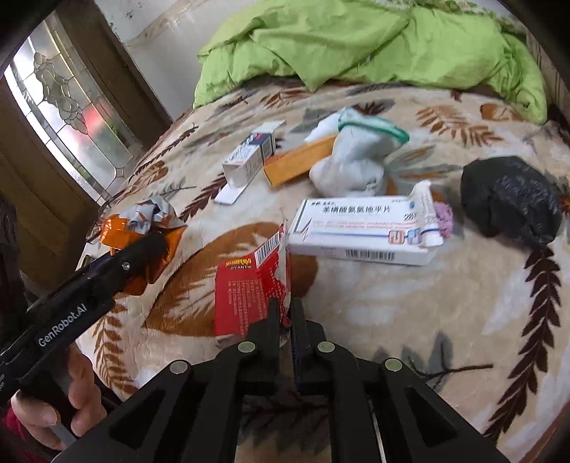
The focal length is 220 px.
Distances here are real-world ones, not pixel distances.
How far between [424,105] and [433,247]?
12.68 inches

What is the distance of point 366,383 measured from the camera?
0.063m

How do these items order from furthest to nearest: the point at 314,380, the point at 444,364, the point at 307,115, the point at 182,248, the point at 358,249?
the point at 307,115 → the point at 182,248 → the point at 358,249 → the point at 444,364 → the point at 314,380

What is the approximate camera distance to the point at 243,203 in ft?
0.795

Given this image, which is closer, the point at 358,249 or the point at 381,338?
the point at 381,338

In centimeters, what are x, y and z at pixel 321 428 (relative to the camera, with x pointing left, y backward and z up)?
(-2.5, -9.8, -11.3)

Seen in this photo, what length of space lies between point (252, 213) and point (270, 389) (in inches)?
7.29

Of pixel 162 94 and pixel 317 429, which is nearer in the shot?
pixel 317 429

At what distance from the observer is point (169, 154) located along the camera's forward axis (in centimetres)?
44.1

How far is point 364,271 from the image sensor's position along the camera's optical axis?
153mm

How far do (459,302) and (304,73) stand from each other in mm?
492

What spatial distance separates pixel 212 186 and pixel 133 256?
19.0 cm

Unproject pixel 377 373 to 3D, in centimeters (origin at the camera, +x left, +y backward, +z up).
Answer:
(-3.5, -6.5, -4.7)

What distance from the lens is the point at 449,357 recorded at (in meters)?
0.094

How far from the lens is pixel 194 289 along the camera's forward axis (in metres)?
0.190

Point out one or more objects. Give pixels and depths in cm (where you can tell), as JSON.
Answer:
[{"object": "torn red box", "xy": [249, 285], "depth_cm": 14.9}, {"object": "grey sock", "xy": [353, 160], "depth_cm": 16.3}, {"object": "glass-paned door", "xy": [64, 107]}, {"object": "white pill box", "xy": [356, 228], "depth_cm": 15.6}, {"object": "black bag", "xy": [509, 203]}, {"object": "small tube", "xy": [426, 214], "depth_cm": 12.3}]

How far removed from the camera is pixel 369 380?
6.3cm

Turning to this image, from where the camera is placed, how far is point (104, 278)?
82 millimetres
